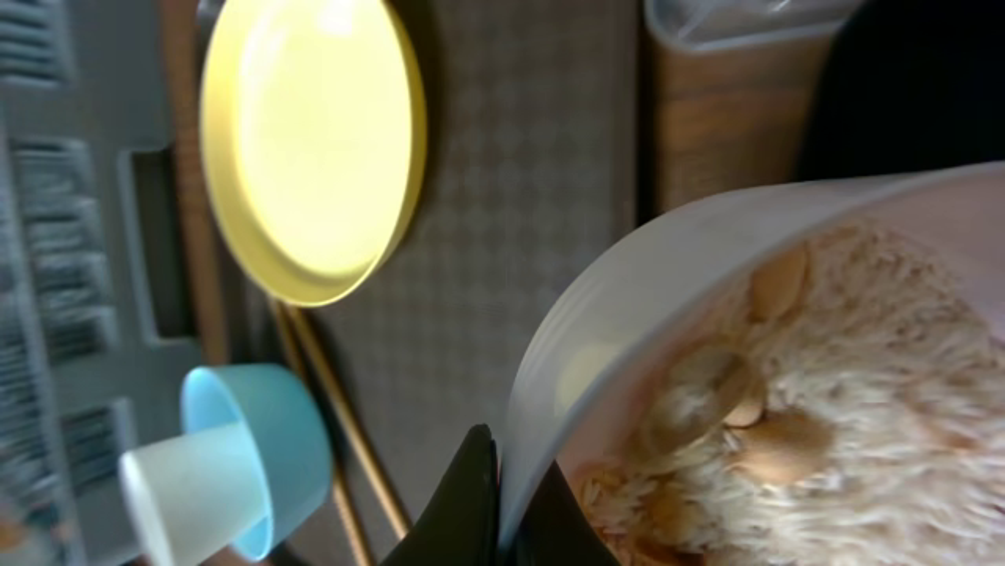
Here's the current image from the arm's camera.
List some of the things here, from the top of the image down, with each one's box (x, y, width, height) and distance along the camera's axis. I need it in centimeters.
yellow bowl: [201, 0, 226, 307]; 28.5 cm
gray dish rack: [0, 0, 199, 566]; 36.5 cm
gray placemat: [292, 0, 346, 564]; 21.5 cm
black object: [795, 0, 210, 181]; 14.1 cm
wooden chopsticks: [269, 297, 141, 269]; 32.9 cm
light blue cup: [181, 365, 150, 196]; 29.1 cm
white cup: [119, 423, 150, 143]; 27.4 cm

